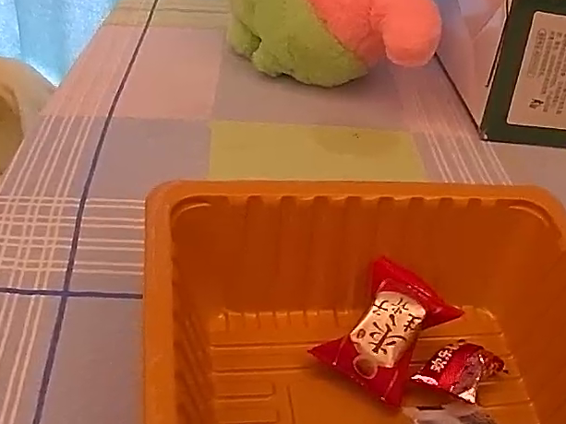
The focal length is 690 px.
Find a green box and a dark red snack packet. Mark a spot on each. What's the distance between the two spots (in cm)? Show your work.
Green box: at (548, 60), depth ≈ 47.2 cm
Dark red snack packet: at (374, 355), depth ≈ 32.0 cm
Gap in the image plane ≈ 24.3 cm
Depth gap = 47.2 - 32.0 = 15.2 cm
Straight-line distance = √(gap in the image plane² + depth gap²) = √(24.3² + 15.2²) = 28.7 cm
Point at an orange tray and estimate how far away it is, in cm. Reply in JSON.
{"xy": [256, 272], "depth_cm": 34.5}
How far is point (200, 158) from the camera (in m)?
0.451
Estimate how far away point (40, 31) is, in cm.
98.8
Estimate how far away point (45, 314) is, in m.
0.339
